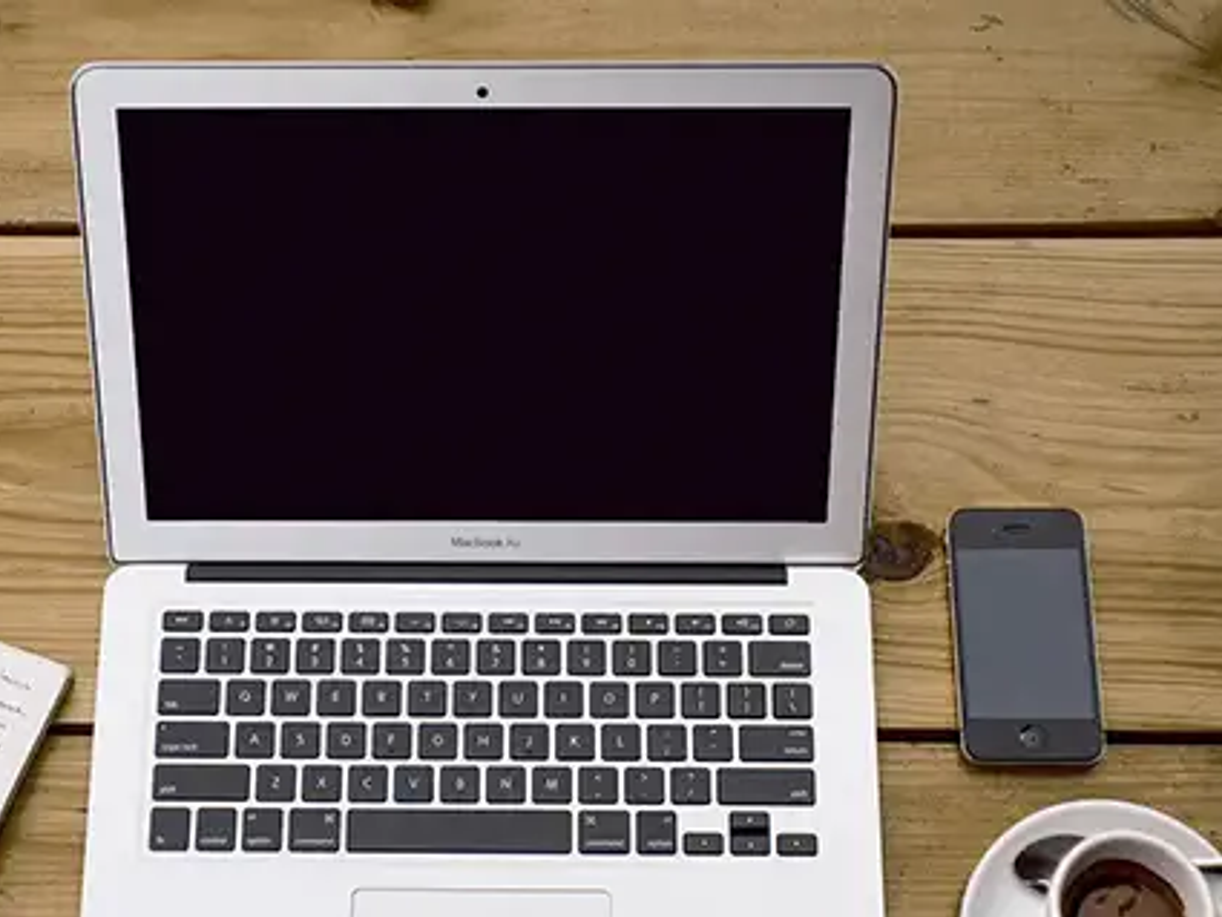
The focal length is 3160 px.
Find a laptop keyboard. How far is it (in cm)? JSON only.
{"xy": [481, 737], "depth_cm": 130.0}
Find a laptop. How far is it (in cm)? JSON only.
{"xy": [487, 590], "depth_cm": 132.5}
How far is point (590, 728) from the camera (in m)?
1.30
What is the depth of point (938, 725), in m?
1.32
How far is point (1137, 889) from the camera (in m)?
1.25
